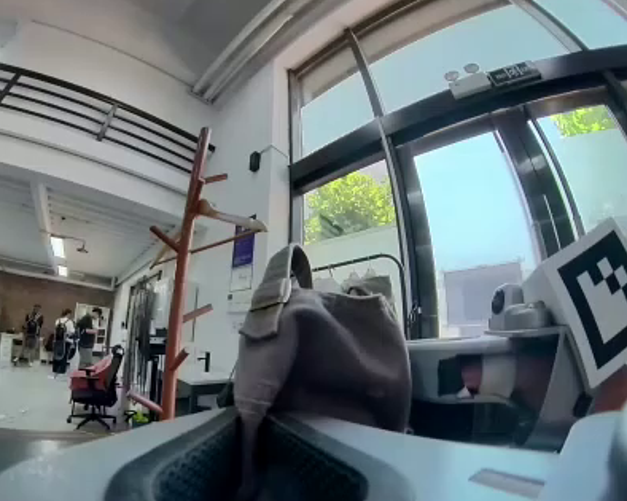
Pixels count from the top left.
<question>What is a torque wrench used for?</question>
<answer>A torque wrench is used to tighten a bolt or nut to a set amount of torque.</answer>
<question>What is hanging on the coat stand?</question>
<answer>A clothes hanger is hanging on the coat stand.</answer>
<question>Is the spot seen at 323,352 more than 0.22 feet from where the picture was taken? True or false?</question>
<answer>True.</answer>
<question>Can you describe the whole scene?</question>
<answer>This is a bright indoor space with white walls, an upper level with a dark railing, and tall dark-framed windows with greenery outside. A greyish-brown fabric item sits up close in front of the camera, with a coat stand behind it. A few people are standing in the background on the left, beyond an office chair.</answer>
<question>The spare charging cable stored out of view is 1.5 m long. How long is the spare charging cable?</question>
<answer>1.5 m</answer>
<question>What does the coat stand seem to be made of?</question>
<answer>It seems to be made of reddish-brown wood.</answer>
